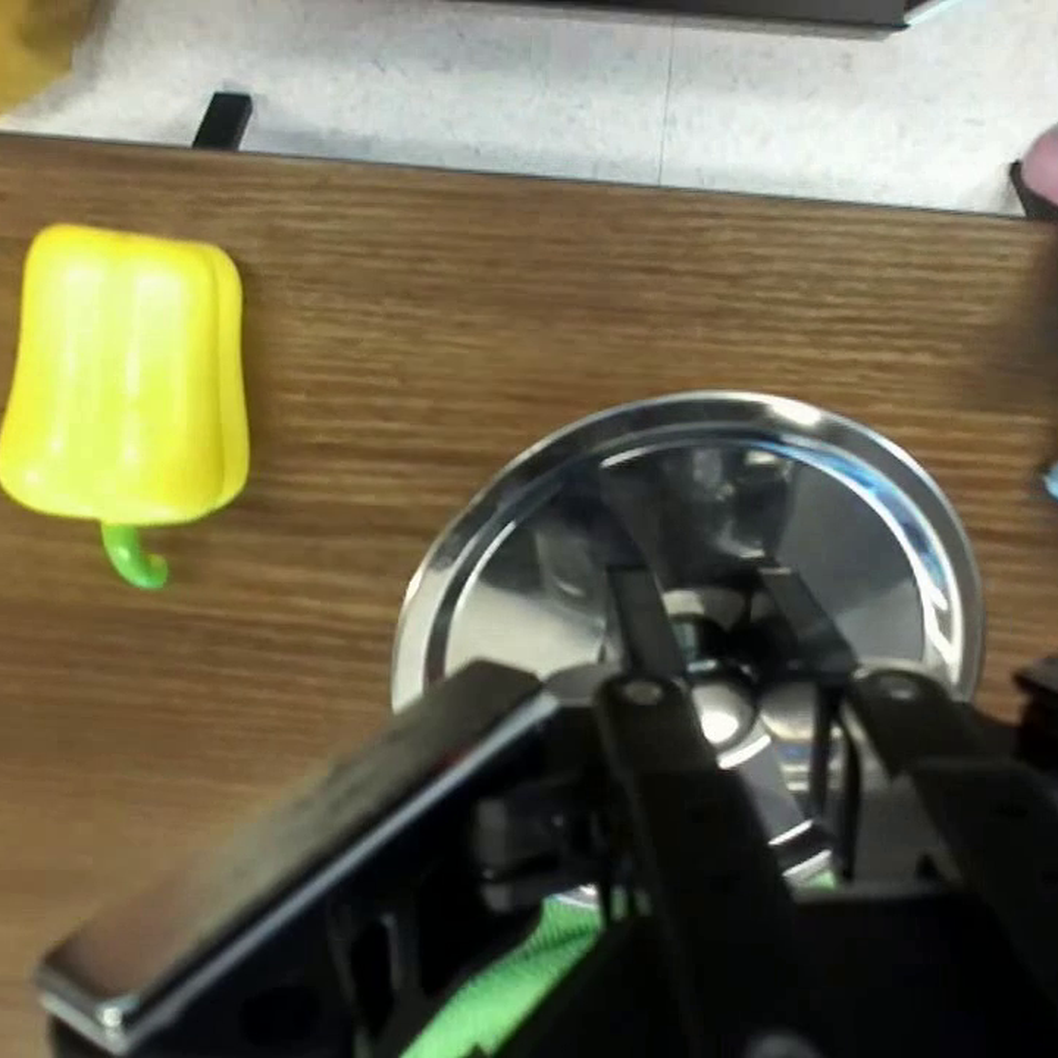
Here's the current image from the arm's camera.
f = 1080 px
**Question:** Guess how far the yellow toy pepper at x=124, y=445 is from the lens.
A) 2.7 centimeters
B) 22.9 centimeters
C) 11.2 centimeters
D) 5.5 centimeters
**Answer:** B

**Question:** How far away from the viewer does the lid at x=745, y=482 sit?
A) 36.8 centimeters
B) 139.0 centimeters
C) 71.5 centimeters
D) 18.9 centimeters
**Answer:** D

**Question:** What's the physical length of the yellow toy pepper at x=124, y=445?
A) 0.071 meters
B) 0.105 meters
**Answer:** A

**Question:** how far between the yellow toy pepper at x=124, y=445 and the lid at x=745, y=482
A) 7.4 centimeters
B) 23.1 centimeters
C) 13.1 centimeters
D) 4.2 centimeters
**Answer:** C

